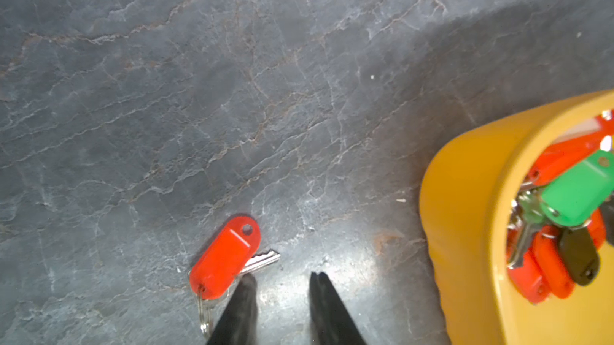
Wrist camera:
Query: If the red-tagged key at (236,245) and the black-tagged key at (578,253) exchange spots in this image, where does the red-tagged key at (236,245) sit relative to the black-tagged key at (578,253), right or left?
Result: right
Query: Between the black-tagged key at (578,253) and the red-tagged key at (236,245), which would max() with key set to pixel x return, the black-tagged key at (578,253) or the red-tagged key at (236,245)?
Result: the black-tagged key
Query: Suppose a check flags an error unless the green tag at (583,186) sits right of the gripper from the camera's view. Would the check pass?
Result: yes
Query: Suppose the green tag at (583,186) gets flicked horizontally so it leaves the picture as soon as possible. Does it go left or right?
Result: right
